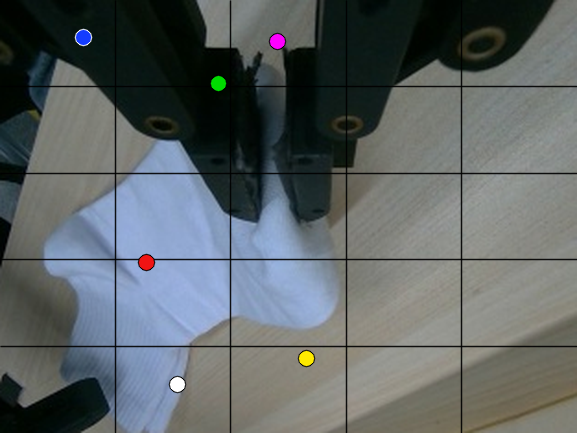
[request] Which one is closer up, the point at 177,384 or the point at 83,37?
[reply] The point at 83,37.
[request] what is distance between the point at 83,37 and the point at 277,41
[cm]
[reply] 9.5 cm.
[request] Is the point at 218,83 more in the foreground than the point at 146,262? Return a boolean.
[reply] True
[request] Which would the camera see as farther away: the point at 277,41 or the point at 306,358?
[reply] The point at 306,358.
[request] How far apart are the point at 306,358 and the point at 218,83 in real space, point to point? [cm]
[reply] 15.8 cm.
